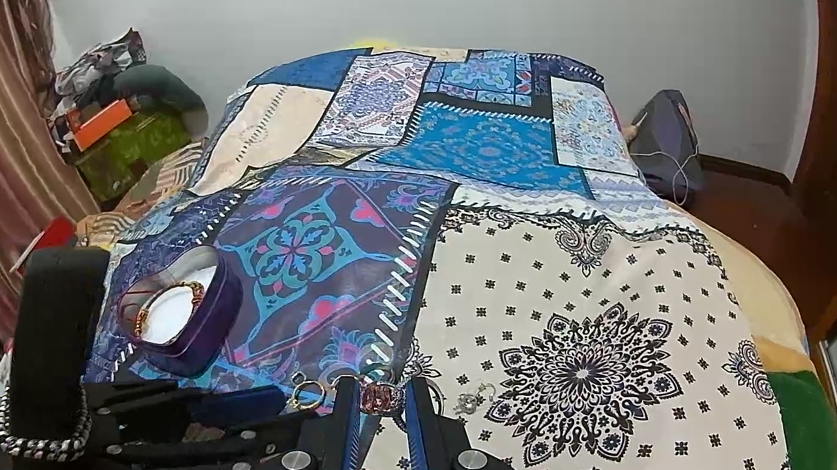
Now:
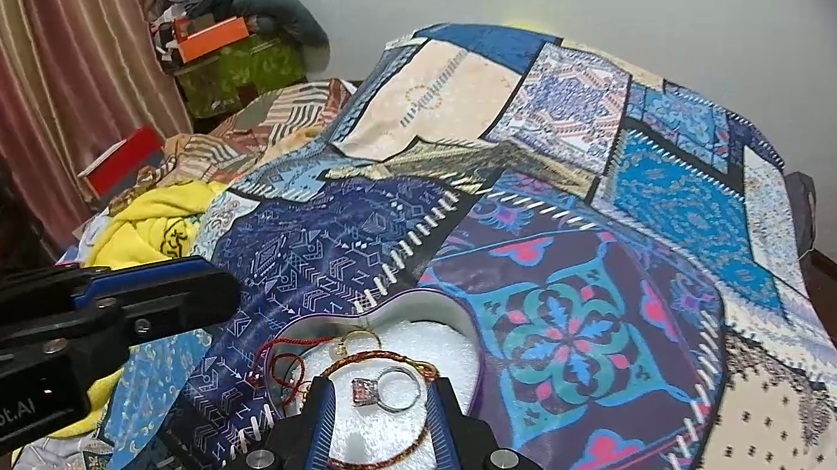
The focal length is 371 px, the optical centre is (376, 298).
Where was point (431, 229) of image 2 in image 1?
[220, 218]
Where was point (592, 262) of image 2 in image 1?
[317, 200]
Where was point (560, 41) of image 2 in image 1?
[370, 51]
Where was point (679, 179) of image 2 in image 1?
[477, 125]
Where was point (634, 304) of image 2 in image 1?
[345, 214]
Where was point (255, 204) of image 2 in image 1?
[134, 245]
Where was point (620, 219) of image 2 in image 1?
[372, 169]
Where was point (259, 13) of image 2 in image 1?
[138, 92]
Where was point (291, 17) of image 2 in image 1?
[166, 89]
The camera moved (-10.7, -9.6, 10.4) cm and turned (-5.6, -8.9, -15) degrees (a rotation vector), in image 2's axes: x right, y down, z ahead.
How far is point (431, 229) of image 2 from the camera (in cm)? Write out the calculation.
In image 1: (220, 218)
Lens distortion: too large to triangulate
Estimated depth ~ 23.8 cm
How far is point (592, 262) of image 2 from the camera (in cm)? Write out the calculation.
In image 1: (317, 200)
Lens distortion: too large to triangulate
Estimated depth ~ 19.6 cm
